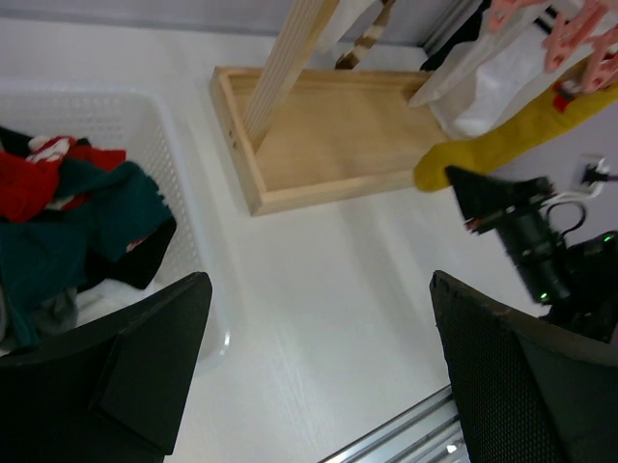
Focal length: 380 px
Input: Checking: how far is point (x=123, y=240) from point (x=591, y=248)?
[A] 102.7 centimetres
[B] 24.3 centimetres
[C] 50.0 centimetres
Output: C
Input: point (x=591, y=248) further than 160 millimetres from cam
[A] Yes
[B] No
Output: A
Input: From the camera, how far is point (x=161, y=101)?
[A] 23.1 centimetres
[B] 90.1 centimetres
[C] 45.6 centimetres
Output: C
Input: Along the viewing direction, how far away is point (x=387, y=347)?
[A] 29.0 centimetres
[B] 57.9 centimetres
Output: B
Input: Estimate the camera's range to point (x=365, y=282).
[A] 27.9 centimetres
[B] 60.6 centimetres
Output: B
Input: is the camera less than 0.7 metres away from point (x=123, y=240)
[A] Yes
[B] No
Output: A
